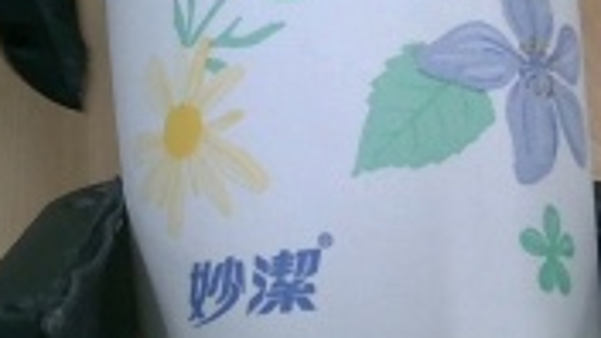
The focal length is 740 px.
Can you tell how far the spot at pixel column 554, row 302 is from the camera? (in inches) Somewhere near 3.1 inches.
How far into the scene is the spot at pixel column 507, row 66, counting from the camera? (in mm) Depth: 78 millimetres.
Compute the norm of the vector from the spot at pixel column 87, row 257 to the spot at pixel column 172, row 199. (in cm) I'd say 1.1 centimetres.
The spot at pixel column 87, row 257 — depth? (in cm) The depth is 7.9 centimetres.
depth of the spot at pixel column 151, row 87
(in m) Estimated at 0.084 metres.
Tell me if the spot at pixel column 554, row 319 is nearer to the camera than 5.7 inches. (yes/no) yes
